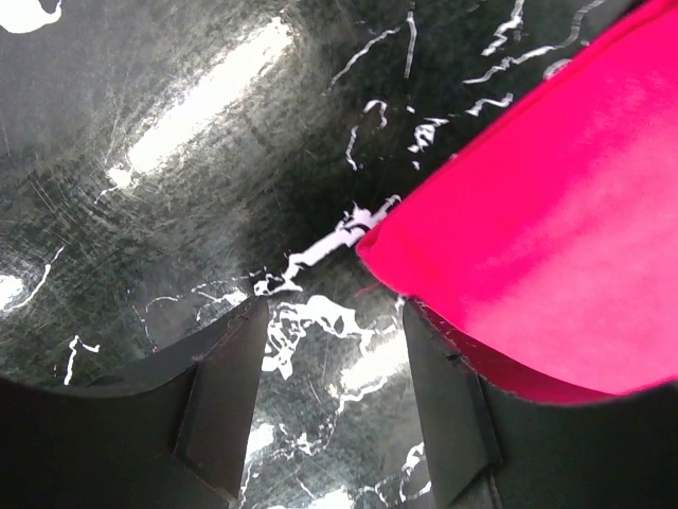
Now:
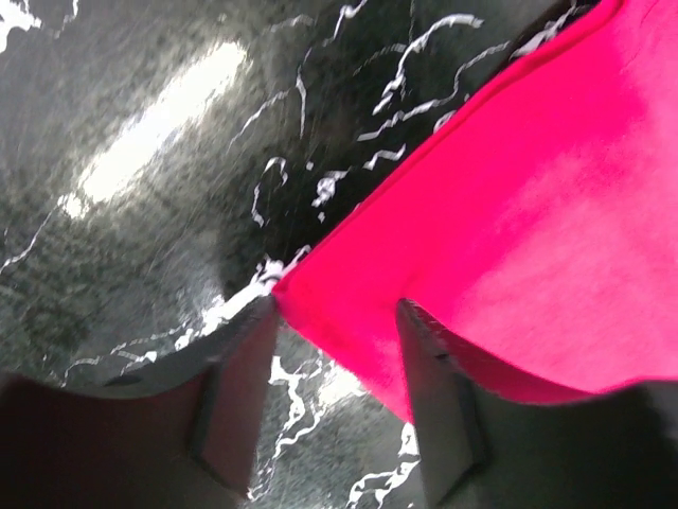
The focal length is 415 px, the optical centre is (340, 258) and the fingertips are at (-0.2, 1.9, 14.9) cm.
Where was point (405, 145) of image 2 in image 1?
[511, 95]
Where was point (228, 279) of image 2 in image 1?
[313, 224]
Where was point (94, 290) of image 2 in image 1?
[182, 225]
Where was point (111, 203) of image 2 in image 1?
[209, 136]
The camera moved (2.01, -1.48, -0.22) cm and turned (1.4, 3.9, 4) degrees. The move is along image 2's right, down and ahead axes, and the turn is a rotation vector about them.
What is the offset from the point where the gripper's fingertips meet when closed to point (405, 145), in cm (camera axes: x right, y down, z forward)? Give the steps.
In image 1: (511, 95)
Lens distortion: small
With the camera's turn undone = (511, 95) rotated by (-1.4, -3.9, -4) degrees = (466, 100)
Shift in x = 466 - 405 = 61 px
Pixels from centre = 466 - 340 = 126 px
Depth = (focal length · move right - pixels from centre · move ahead) / shift = (415 · 2.01 - 126 · (-0.22)) / 61 = (834.15 - (-27.72)) / 61 = 861.87 / 61 = 14.1 cm
Right of the camera = (x - centre x) · depth / focal length = (405 - 340) · 14.1 / 415 = 2.2 cm
Down from the camera = (y - centre y) · depth / focal length = (145 - 258) · 14.1 / 415 = -3.8 cm
Offset = (right, down, depth) - fingertips = (2.2, -3.8, 14.1) - (-0.2, 1.9, 14.9) = (2.4, -5.7, -0.8) cm
If I closed now, would that point be between the fingertips? no
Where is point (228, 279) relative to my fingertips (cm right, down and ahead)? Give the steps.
In image 1: (313, 224)
Lens distortion: small
With the camera's turn undone = (313, 224) rotated by (-1.4, -3.9, -4) degrees = (283, 237)
Shift in x = 283 - 228 = 55 px
Pixels from centre = 283 - 340 = -57 px
Depth = (focal length · move right - pixels from centre · move ahead) / shift = (415 · 2.01 - (-57) · (-0.22)) / 55 = (834.15 - 12.54) / 55 = 821.61 / 55 = 14.9 cm
Right of the camera = (x - centre x) · depth / focal length = (228 - 340) · 14.9 / 415 = -4.0 cm
Down from the camera = (y - centre y) · depth / focal length = (279 - 258) · 14.9 / 415 = 0.8 cm
Offset = (right, down, depth) - fingertips = (-4.0, 0.8, 14.9) - (-0.2, 1.9, 14.9) = (-3.8, -1.1, 0.0) cm
If I closed now, would that point be between the fingertips? maybe
